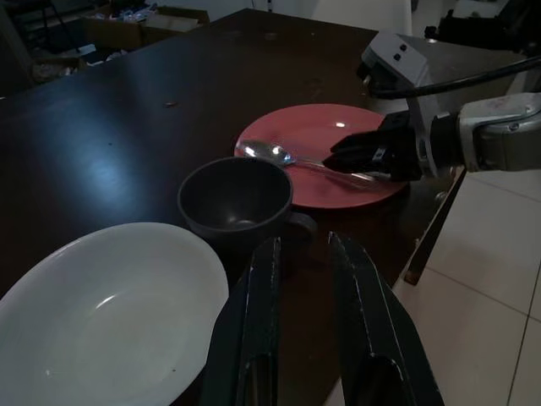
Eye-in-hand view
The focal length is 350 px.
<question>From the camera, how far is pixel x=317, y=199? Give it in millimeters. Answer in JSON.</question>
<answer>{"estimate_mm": 355}</answer>
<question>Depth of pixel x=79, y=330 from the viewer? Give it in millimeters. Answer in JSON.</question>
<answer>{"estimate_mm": 250}</answer>
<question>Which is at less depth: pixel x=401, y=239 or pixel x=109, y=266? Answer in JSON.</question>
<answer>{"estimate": "pixel x=109, y=266"}</answer>
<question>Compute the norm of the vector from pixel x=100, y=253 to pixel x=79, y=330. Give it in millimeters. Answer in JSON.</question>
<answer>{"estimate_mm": 57}</answer>
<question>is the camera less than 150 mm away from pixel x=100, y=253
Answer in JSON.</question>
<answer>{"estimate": false}</answer>
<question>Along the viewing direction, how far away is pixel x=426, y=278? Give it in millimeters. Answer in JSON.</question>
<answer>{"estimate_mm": 1047}</answer>
